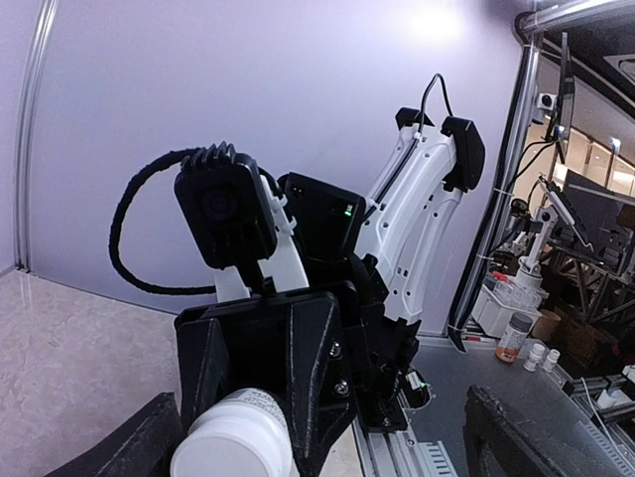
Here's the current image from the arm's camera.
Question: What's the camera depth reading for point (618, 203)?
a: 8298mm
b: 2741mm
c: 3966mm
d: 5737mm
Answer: b

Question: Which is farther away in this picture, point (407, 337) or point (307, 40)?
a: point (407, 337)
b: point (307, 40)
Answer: b

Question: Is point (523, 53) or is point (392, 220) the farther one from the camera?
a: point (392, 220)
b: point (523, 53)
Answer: b

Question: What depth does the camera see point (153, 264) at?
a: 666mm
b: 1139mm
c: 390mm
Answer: a

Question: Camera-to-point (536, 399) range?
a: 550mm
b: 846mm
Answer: a

